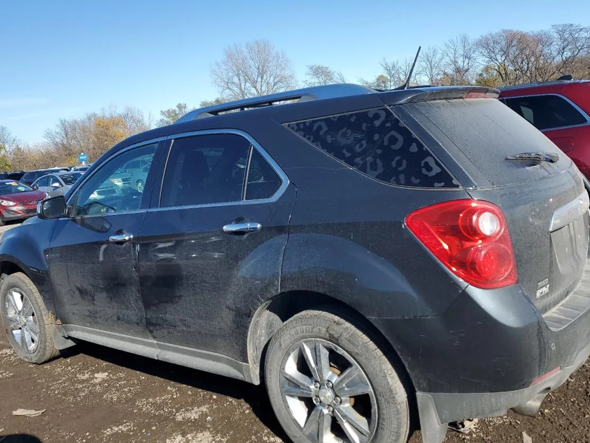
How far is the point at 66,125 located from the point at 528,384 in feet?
265

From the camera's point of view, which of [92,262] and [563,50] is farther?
[563,50]

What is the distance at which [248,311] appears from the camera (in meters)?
2.83

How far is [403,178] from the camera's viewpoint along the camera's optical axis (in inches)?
92.3

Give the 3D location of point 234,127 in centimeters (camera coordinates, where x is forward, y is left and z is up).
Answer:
(309, 36, 56)

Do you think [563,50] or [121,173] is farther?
[563,50]

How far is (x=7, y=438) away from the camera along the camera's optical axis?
135 inches

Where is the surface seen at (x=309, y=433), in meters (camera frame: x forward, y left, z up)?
(2.70, -0.08, -1.11)

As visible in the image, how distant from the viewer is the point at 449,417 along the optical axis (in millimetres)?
2277

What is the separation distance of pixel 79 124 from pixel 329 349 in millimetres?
79307

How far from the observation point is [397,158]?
240cm

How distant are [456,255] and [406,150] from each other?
0.55m

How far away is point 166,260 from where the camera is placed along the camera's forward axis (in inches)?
126

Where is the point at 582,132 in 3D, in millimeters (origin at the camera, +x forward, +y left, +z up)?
(5695, -3213, 991)

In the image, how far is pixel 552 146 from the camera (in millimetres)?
3046

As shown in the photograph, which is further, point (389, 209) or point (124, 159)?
point (124, 159)

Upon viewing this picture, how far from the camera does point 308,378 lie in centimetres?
267

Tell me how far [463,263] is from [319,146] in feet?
3.18

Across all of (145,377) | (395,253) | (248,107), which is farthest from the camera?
(145,377)

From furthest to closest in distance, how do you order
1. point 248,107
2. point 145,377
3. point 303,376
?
point 145,377 > point 248,107 > point 303,376

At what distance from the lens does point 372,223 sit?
2355 millimetres

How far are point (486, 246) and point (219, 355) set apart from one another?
1708mm

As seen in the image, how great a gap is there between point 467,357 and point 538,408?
485mm
